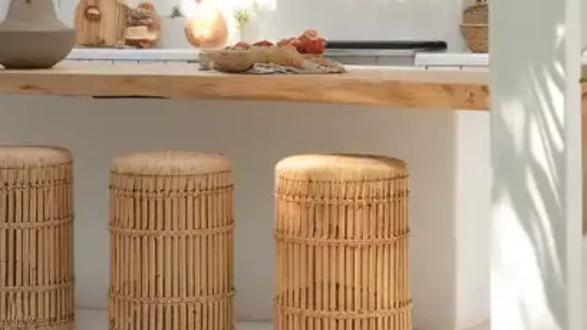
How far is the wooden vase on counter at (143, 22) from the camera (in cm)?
1056.2
